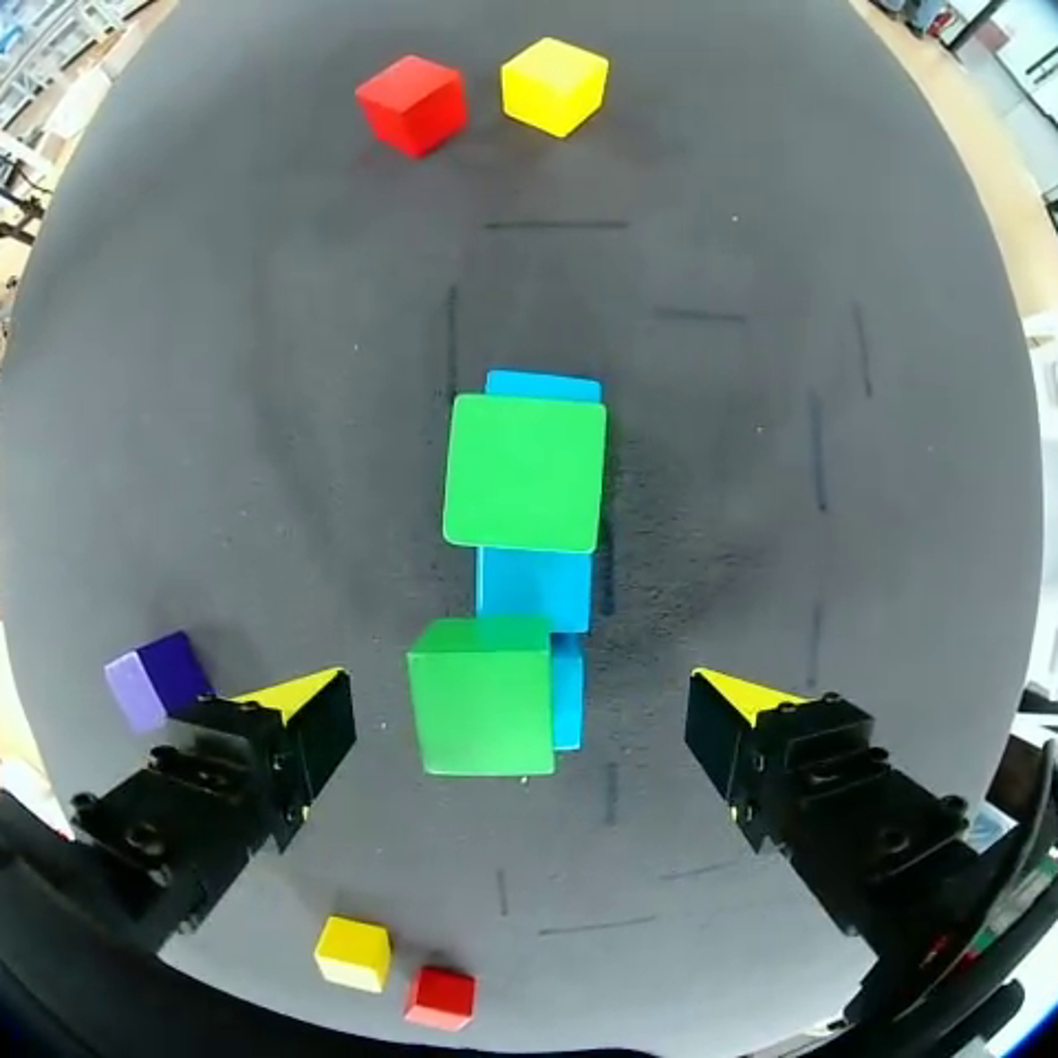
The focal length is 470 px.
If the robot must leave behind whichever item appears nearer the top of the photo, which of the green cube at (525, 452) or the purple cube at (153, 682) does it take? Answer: the purple cube
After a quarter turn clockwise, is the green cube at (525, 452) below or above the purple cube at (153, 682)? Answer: below
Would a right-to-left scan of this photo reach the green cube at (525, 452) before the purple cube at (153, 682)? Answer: yes
